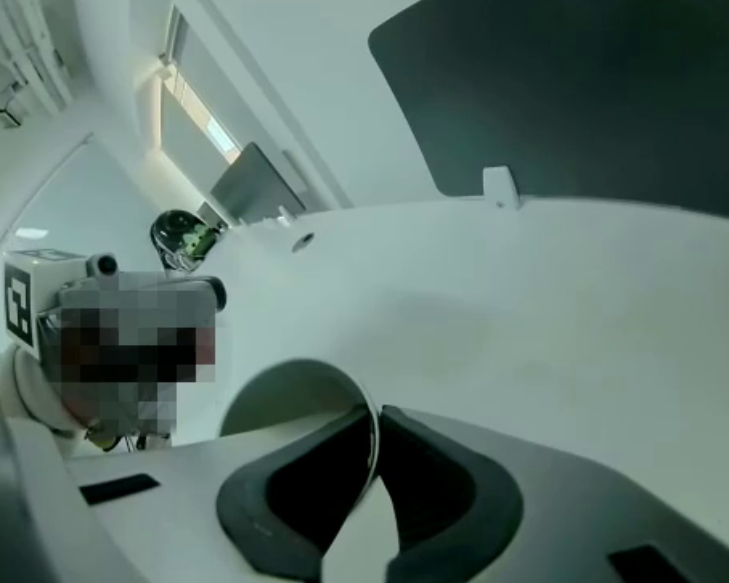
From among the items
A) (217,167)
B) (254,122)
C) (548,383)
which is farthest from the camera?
(217,167)

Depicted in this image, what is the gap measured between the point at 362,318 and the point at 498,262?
0.171 metres

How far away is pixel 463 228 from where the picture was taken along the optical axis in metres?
0.304

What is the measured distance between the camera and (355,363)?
25.6 cm

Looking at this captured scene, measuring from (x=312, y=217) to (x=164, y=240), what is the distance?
4.138 ft

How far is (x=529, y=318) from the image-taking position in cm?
18.5

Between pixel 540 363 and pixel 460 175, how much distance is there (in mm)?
253

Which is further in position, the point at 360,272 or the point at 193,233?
the point at 193,233

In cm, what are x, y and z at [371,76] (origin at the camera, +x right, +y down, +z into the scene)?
(0.8, -37.2, 33.8)

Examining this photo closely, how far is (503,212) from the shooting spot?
0.924ft

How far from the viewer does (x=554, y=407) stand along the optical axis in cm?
13.4

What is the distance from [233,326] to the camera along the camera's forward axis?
0.474 meters

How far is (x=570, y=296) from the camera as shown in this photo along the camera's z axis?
0.174m

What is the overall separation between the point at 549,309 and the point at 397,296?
6.47 inches

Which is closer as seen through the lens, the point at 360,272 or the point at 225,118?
the point at 360,272

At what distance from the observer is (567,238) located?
208 millimetres

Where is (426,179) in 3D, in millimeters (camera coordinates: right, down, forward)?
(123, -227, 453)

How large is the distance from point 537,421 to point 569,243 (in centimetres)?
18.4

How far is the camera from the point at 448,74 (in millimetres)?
195

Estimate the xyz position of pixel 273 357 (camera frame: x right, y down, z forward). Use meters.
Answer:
(-0.133, 0.096, 0.338)

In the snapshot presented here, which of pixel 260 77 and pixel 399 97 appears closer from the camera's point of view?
pixel 399 97

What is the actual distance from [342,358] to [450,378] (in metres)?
0.125

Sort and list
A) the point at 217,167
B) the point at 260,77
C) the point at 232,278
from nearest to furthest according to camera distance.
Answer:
the point at 260,77 < the point at 232,278 < the point at 217,167
